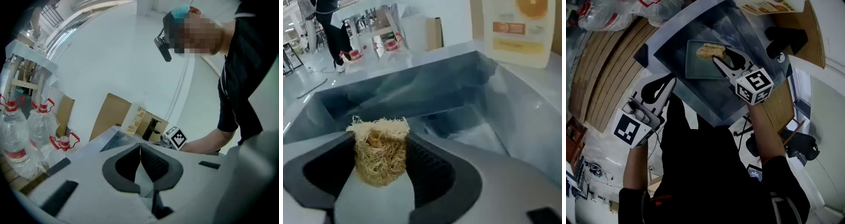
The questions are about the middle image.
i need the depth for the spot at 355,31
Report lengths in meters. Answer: Estimated at 0.881 meters.
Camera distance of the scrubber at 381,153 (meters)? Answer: About 0.111 meters.
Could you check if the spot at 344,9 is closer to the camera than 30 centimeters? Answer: no
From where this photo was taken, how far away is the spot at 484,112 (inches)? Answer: That's 10.9 inches.
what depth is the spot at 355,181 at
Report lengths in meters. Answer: Maybe 0.198 meters.
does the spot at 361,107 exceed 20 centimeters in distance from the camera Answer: yes
